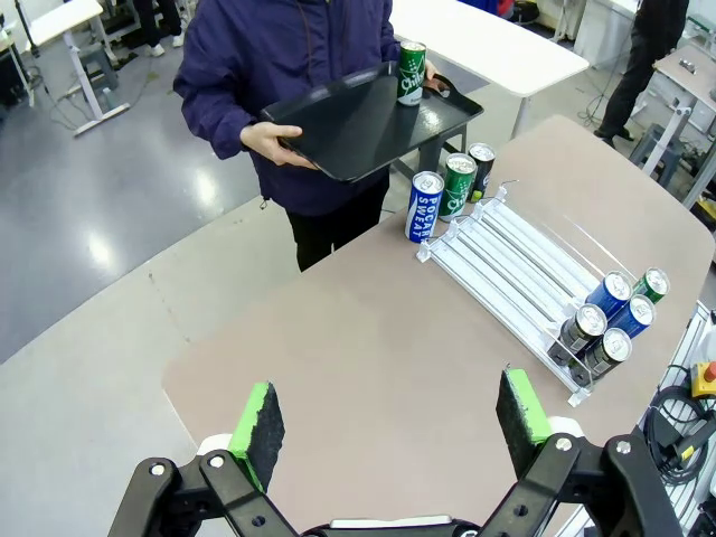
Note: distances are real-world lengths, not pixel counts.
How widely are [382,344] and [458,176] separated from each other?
1.014 ft

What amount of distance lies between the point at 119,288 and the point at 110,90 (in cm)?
176.4

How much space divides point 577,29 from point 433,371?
4341mm

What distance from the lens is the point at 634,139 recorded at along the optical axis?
2396mm

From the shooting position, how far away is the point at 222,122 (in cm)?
67.5

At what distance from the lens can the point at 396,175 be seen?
205.2 cm

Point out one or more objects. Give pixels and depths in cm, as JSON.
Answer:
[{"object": "tray", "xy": [336, 123], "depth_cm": 70.5}]

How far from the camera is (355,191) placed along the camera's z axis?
967 millimetres

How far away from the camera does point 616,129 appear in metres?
2.11

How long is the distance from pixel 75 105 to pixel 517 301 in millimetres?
3574

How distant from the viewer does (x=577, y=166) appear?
34.57 inches

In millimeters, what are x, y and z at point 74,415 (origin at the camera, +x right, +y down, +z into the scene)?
(-1180, 596, 1329)

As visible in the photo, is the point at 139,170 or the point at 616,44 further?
the point at 616,44

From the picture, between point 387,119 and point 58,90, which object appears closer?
point 387,119

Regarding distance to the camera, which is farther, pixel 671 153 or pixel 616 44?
pixel 616 44

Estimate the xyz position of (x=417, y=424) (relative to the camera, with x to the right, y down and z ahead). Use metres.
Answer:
(0.088, 0.220, 0.556)

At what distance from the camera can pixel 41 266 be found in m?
1.73

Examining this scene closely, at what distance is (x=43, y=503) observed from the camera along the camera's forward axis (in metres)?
1.09
